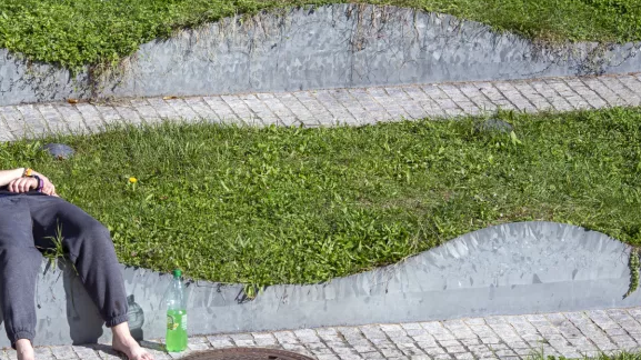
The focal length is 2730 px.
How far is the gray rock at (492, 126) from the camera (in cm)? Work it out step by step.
Endpoints: (475, 123), (513, 127)
Real span: about 28.8 cm
Span in pixels = sqrt((513 - 475)^2 + (127 - 123)^2) = 38 px
Distance = focal length * real span / span in pixels = 2730 * 28.8 / 38 = 2069.1 cm
